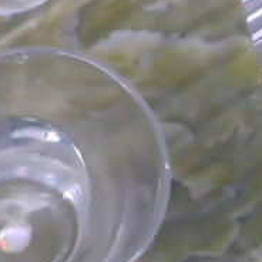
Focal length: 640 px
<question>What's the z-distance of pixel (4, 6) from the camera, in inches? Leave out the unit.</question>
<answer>11.2</answer>
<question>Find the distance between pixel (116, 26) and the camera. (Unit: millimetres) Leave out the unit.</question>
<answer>465</answer>
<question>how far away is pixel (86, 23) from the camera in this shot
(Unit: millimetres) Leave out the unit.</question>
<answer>453</answer>
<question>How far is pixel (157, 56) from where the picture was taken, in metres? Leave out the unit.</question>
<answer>0.491</answer>
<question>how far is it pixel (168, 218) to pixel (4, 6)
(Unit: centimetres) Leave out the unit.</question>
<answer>32.5</answer>
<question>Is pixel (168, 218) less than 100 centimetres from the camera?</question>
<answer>yes</answer>
